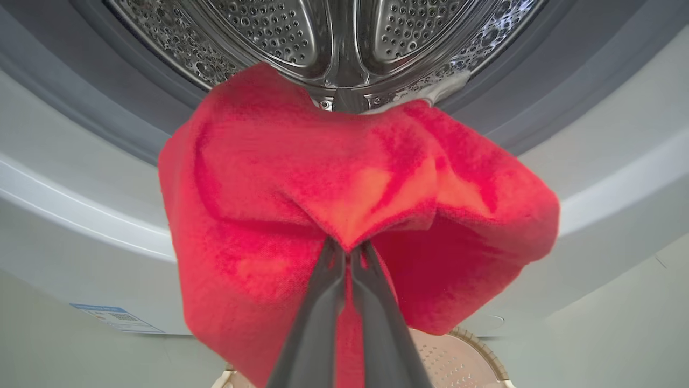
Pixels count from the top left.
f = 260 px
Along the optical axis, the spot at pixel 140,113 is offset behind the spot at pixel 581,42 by 25 millimetres.
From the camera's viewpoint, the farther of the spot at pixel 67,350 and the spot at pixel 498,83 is the spot at pixel 67,350.
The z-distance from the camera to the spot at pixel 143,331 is 345 millimetres.
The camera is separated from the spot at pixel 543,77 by 127 millimetres.
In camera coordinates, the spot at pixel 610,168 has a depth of 156 millimetres.
